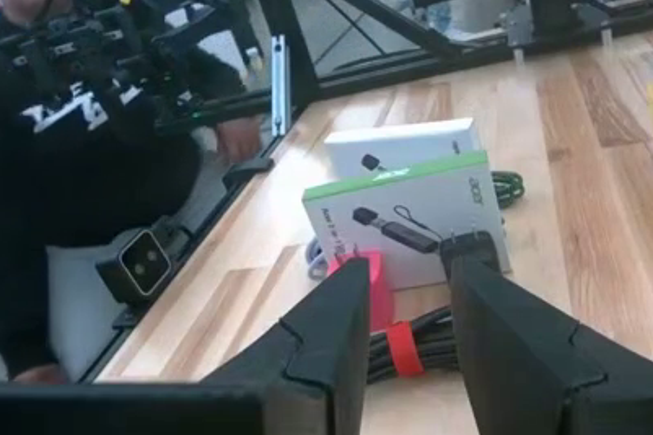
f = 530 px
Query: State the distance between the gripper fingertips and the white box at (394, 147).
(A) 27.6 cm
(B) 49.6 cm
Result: A
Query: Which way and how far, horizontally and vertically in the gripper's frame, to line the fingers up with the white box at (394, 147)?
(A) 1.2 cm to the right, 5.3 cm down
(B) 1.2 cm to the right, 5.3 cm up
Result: A
